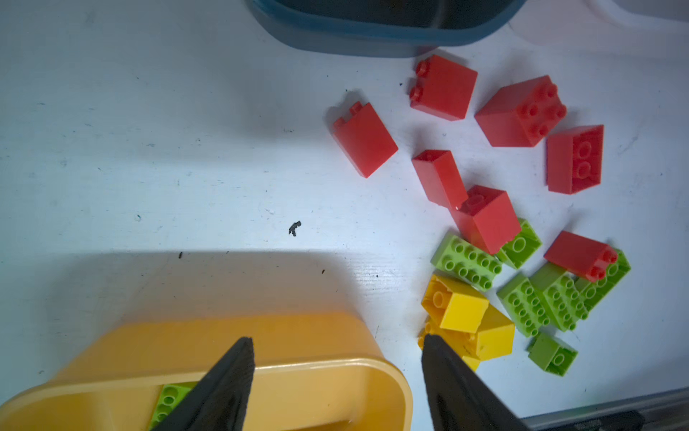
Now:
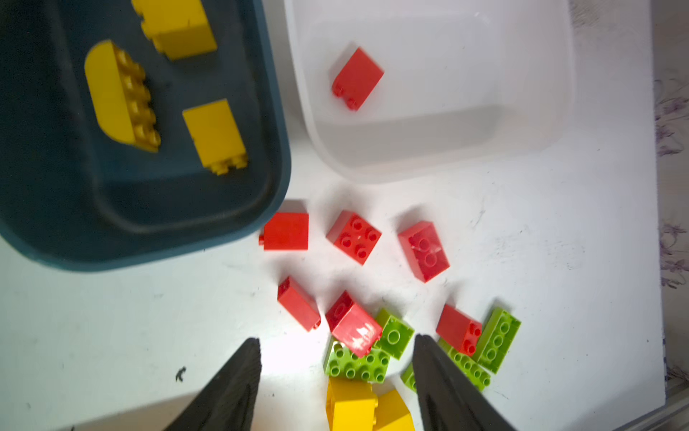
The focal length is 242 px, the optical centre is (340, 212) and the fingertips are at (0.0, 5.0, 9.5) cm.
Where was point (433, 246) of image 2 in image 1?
[592, 156]
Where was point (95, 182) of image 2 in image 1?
out of view
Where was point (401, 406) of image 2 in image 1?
[502, 317]
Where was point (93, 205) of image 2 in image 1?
out of view
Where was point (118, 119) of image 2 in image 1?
out of view
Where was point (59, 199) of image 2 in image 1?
out of view
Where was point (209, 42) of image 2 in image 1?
out of view
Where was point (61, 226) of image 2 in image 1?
out of view
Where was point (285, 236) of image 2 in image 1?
[446, 93]
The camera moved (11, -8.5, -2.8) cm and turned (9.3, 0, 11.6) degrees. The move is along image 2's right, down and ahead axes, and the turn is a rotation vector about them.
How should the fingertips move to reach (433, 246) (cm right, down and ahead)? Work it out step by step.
In image 1: (592, 156)
Lens distortion: small
With the camera's turn undone = (592, 156) rotated by (-9.3, 0, -11.6) degrees = (570, 149)
Shift in x = 570 - 433 = 137 px
Pixels from centre = 570 - 340 = 230 px
Depth = (focal length · move right - pixels from centre · move ahead) / shift = (242 · 11 - 230 · (-2.8)) / 137 = (2662 - (-644)) / 137 = 3306 / 137 = 24.1 cm
Right of the camera ≈ 9.3 cm
Down from the camera ≈ 3.2 cm
Offset = (right, down, depth) - fingertips = (9.3, 3.2, 24.1) - (0.0, 5.0, 9.5) = (9.3, -1.8, 14.6) cm
Between the fingers? no
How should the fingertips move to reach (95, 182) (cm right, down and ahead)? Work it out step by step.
In image 1: out of view, so can't triangulate
Depth by eye ≈ 18.8 cm
Right of the camera ≈ -19.2 cm
Down from the camera ≈ -2.2 cm
Offset = (right, down, depth) - fingertips = (-19.2, -2.2, 18.8) - (0.0, 5.0, 9.5) = (-19.2, -7.2, 9.3) cm
Between the fingers? no
